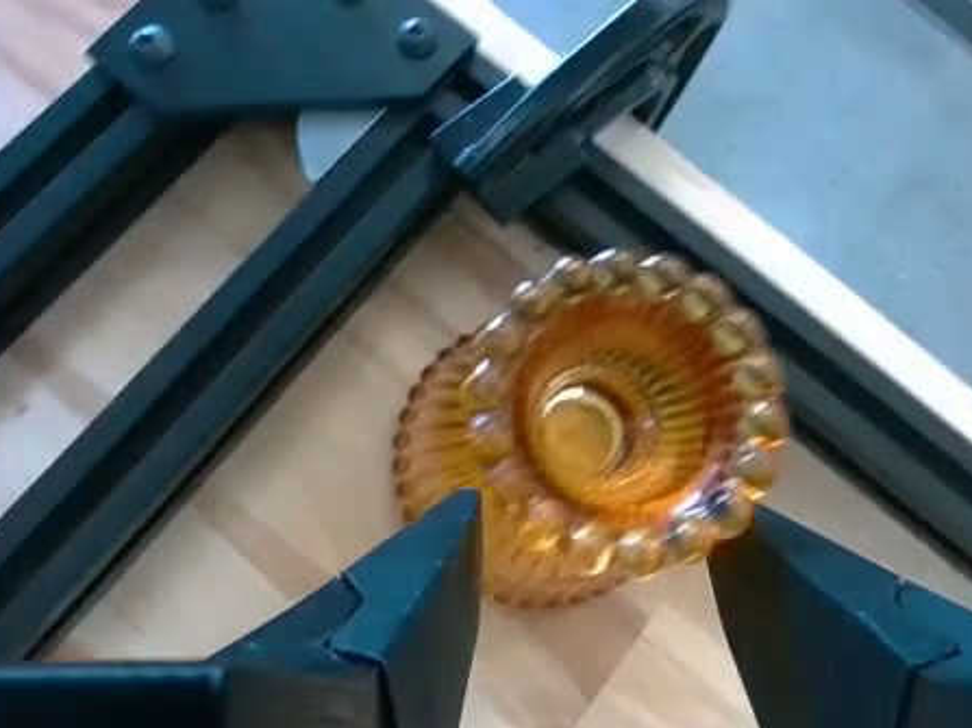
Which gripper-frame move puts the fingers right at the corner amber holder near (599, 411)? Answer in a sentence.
You'd move 0.0 inches left, 0.7 inches up and 0.1 inches forward.
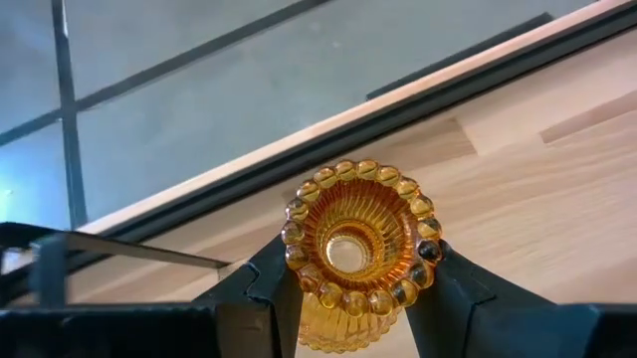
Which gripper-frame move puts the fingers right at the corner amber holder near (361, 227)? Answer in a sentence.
You'd move 0.1 inches right, 0.5 inches up and 0.6 inches back.
